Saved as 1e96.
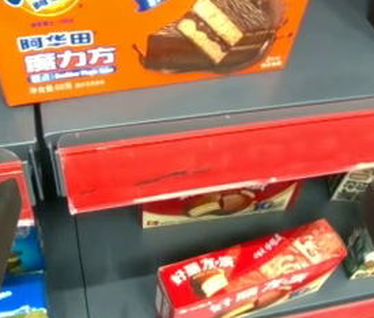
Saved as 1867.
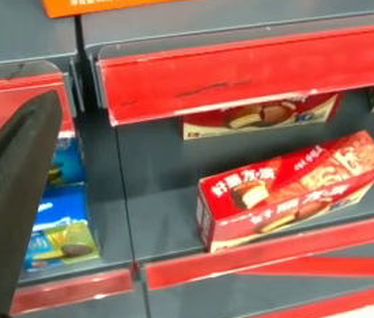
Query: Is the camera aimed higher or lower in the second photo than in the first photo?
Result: lower
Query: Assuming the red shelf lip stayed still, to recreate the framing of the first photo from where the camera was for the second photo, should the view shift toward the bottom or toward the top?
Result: toward the top
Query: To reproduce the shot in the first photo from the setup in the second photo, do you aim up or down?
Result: up
